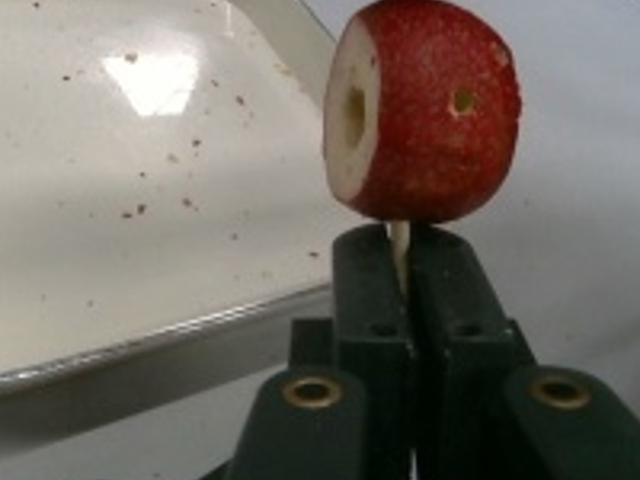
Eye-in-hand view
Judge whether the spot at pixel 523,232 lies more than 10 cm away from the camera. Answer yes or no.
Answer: Yes.
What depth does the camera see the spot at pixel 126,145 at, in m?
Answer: 0.180 m.
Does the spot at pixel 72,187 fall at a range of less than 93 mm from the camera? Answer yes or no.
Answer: No.
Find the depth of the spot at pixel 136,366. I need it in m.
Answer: 0.143 m.
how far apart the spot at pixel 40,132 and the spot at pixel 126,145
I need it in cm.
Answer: 2.1 cm.
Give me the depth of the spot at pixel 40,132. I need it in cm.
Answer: 17.2 cm.
